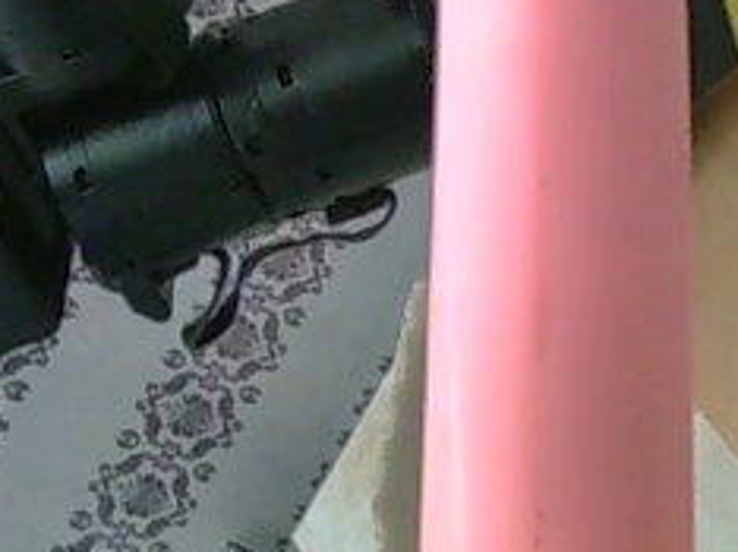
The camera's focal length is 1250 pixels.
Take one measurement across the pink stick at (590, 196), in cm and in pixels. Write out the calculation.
Real size ≈ 1.3 cm
Edges: (437, 192), (689, 199)
Apparent size = √((689 − 437)² + (199 − 192)²) = 252 px
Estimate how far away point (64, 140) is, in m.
0.317
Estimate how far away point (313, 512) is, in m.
0.764
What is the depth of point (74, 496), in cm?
79.0
